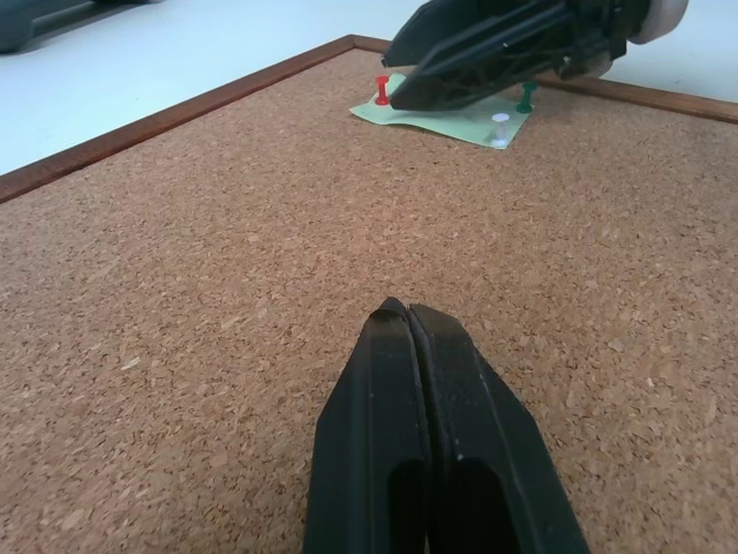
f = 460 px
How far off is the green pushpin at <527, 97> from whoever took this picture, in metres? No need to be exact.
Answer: 0.21 m
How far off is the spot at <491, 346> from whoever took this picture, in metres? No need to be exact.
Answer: 0.11 m
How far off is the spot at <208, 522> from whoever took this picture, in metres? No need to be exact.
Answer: 0.08 m
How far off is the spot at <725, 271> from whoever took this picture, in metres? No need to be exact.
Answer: 0.13 m
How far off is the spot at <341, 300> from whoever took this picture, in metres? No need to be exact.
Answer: 0.13 m
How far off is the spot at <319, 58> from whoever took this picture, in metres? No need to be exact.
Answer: 0.28 m
